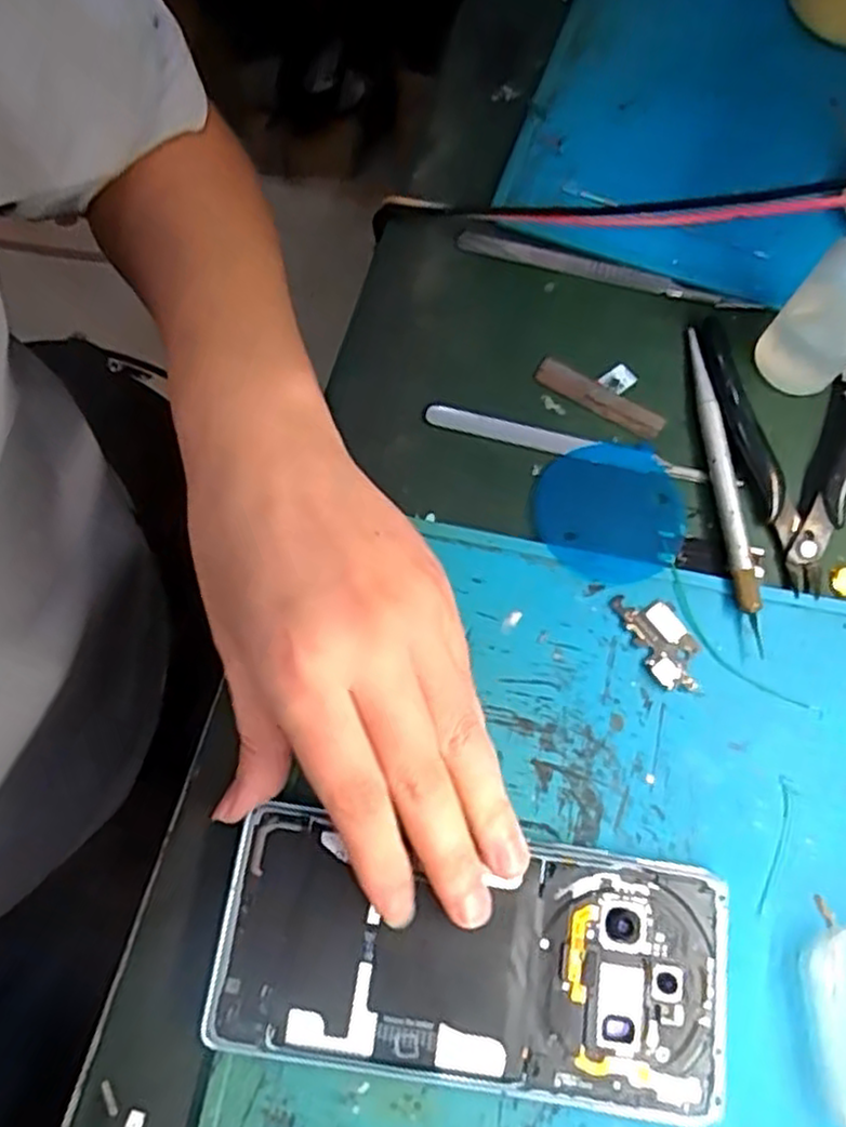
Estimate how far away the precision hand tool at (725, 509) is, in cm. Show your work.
Edges: (687, 335), (762, 650)
Real size parallel to the image plane: about 13.0 cm
Apparent size = sqrt((762 - 687)^2 + (650 - 335)^2) = 324 px
Focal length: about 770 px
Depth = focal length * real size / apparent size = 770 * 13.0 / 324 = 30.9 cm
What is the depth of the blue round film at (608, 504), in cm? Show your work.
Edges: (531, 513), (685, 513)
Real size parallel to the image plane: about 6.2 cm
Apparent size = 685 - 531 = 154 px
Depth = focal length * real size / apparent size = 770 * 6.2 / 154 = 31.0 cm
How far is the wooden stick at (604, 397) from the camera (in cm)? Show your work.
Edges: (537, 367), (660, 433)
Real size parallel to the image plane: about 5.9 cm
Apparent size = sqrt((660 - 537)^2 + (433 - 367)^2) = 140 px
Depth = focal length * real size / apparent size = 770 * 5.9 / 140 = 32.5 cm
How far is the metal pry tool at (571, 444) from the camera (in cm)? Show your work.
Edges: (423, 412), (706, 479)
Real size parallel to the image plane: about 12.0 cm
Apparent size = sqrt((706 - 423)^2 + (479 - 412)^2) = 291 px
Depth = focal length * real size / apparent size = 770 * 12.0 / 291 = 31.8 cm
